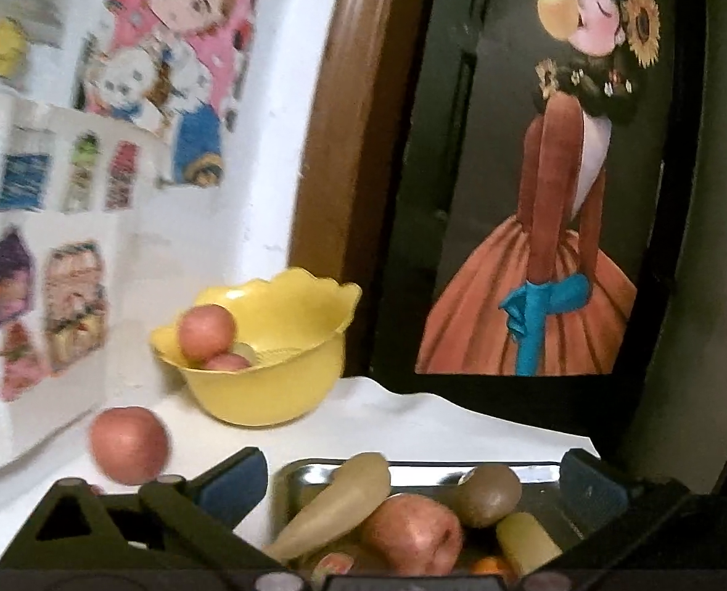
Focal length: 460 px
(1) Tell me the distance between the long pale fruit at 336,506 and the metal tray at 428,472.
Solution: 17.3 cm
(2) Does the brown kiwi at 487,496 appear closer to the camera than the girl at 558,221 in this picture?
Solution: Yes
(3) Distance of the long pale fruit at 336,506 from the lens?
Solution: 24.9 cm
(4) Is the red apple-like fruit at 413,533 at a shallower depth than the yellow bowl at 274,388?
Solution: Yes
(5) Tell me which of the loose apple at 129,444 and the metal tray at 428,472 is more distant from the lens.
Solution: The metal tray
(6) Is it the case that pixel 681,376 lies farther from the camera than the pale stub at 527,540?
Solution: Yes
(7) Seen from the camera, which is farther off, pixel 460,439 or pixel 79,586?
Solution: Pixel 460,439
(8) Are the camera and pixel 629,553 separated by more than 10 cm?
Solution: No
